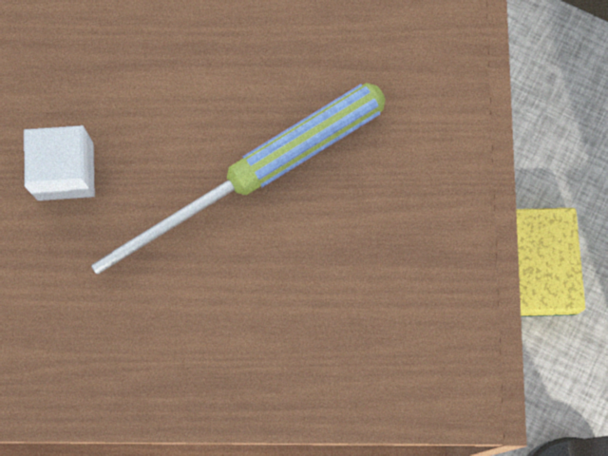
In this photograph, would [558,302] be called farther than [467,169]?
Yes

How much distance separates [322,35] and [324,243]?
9.2 cm

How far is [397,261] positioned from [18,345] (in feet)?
0.51

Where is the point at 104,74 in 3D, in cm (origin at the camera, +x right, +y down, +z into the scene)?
(-8.5, -6.6, 45.7)

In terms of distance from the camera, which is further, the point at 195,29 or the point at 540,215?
the point at 540,215

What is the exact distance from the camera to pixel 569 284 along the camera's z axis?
3.122 ft

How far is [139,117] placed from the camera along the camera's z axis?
1.485ft

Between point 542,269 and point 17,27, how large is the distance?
23.98 inches

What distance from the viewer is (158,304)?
0.43m

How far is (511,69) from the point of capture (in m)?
1.03

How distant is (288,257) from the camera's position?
437 millimetres

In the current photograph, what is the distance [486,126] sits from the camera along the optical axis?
0.45 metres

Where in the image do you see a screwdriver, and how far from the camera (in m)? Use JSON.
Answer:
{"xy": [273, 159], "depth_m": 0.433}

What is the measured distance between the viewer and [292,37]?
46.1 centimetres

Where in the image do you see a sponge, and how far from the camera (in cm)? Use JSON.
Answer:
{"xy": [549, 262], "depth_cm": 95.7}

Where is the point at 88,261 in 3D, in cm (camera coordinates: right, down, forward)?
(-8.8, 1.4, 43.7)

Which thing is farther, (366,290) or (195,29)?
(195,29)

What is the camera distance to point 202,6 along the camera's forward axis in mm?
465

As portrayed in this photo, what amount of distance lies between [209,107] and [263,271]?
0.07m
